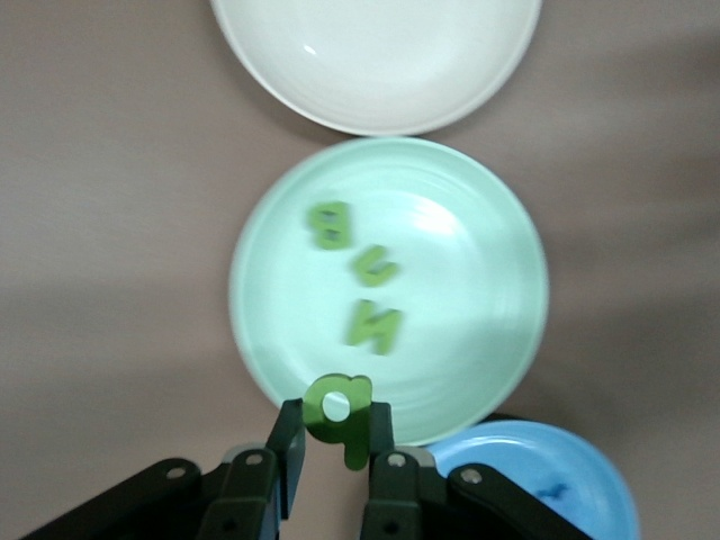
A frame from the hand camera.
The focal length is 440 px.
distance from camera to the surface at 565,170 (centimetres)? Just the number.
30.3

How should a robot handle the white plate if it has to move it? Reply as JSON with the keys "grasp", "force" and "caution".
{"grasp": "pinch the rim from the side", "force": "gentle but firm", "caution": "keep it level and avoid knocking the plate next to it"}

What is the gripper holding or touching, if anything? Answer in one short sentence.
The gripper is holding a green letter shape with a round hole in it.

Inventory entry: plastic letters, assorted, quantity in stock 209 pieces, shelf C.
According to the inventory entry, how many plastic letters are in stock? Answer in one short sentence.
There are 209 pieces in stock.

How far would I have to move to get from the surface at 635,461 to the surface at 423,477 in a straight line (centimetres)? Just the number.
29.6

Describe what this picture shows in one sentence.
A wrist-camera view looks down on three plates, one white, one pale green and one blue, with small letter shapes and a black gripper in view.

